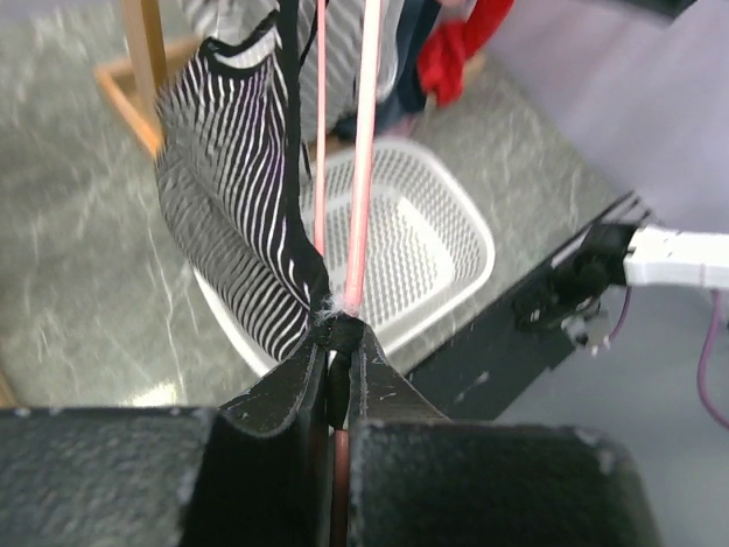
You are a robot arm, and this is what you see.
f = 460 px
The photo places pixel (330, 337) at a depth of 0.123 m.
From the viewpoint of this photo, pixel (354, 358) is 0.107 m away.
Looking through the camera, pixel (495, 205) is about 0.750 m away.
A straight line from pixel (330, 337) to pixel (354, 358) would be 0.017 m long.
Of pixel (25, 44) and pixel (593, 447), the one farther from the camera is pixel (25, 44).
